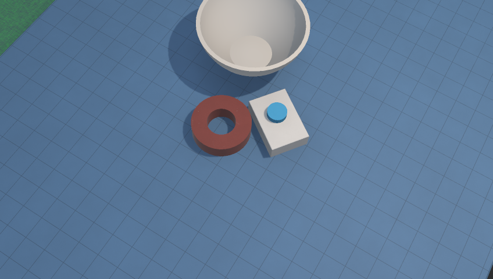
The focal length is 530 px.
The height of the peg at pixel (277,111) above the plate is 0.7 centimeters.
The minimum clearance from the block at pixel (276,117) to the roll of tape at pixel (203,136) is 0.4 centimeters.
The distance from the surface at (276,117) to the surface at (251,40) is 12.1 centimeters.
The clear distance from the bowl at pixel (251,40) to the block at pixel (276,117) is 2.2 centimeters.
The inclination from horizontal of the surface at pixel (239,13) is 56 degrees.
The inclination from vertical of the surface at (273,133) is 90 degrees.
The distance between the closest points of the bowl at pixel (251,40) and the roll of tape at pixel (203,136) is 2.6 centimeters.
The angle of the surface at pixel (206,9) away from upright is 16 degrees.
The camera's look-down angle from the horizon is 65 degrees.
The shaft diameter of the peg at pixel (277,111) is 2.2 centimeters.
